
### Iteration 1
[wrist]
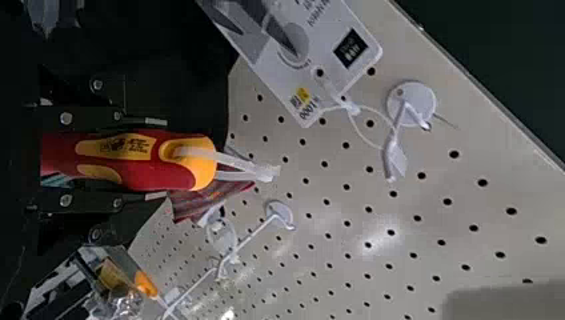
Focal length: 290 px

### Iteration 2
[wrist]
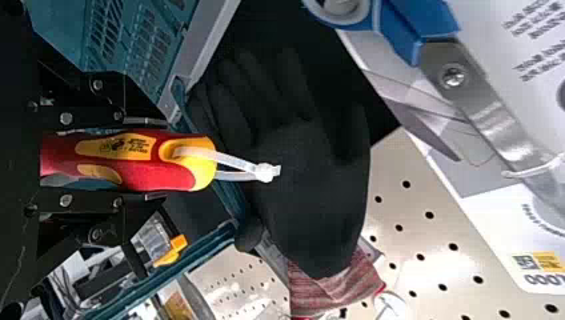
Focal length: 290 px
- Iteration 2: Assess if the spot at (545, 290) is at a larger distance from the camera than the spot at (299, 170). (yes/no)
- No
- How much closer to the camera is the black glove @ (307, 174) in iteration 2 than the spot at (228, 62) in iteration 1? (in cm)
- 5.3cm
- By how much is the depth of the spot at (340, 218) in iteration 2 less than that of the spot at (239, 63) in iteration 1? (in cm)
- 4.6cm
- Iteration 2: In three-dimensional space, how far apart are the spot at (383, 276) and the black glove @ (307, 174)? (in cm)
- Approximately 13.3cm
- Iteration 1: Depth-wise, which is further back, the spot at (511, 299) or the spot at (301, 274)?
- The spot at (301, 274)
